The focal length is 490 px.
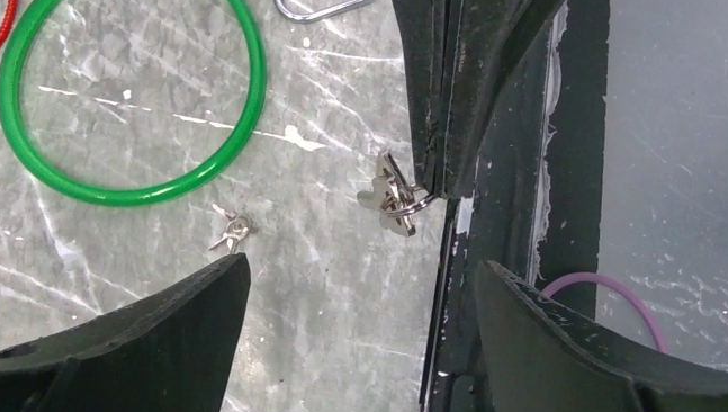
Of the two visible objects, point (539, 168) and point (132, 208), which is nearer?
point (132, 208)

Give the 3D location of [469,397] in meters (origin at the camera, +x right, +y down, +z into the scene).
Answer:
(0.076, 0.137, 0.341)

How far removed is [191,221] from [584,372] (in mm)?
325

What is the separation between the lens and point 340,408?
0.338 metres

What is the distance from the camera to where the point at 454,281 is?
0.366 meters

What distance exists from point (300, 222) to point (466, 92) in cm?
27.4

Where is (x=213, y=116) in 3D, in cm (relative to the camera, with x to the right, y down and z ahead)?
(-11.4, -6.8, 37.5)

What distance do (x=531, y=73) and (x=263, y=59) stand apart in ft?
0.735

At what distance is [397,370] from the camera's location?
348mm

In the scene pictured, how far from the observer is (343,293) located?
0.356m

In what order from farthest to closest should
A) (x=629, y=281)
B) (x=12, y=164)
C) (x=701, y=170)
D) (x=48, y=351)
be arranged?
(x=701, y=170), (x=629, y=281), (x=12, y=164), (x=48, y=351)

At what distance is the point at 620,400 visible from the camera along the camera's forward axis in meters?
0.059

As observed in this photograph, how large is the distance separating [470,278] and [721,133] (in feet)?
0.897

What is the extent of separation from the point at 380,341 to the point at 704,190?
30.8 centimetres

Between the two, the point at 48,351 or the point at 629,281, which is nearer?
the point at 48,351

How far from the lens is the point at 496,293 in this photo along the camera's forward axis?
0.407 ft

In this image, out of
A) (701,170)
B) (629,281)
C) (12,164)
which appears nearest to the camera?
(12,164)

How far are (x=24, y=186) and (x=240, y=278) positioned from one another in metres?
0.287

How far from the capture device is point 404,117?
39.3 cm

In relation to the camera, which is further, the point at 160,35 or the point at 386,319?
the point at 160,35

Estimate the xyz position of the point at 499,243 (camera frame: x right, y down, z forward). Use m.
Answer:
(0.106, 0.030, 0.376)

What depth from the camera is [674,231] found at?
0.393 m

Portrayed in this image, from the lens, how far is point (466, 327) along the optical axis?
0.359 m
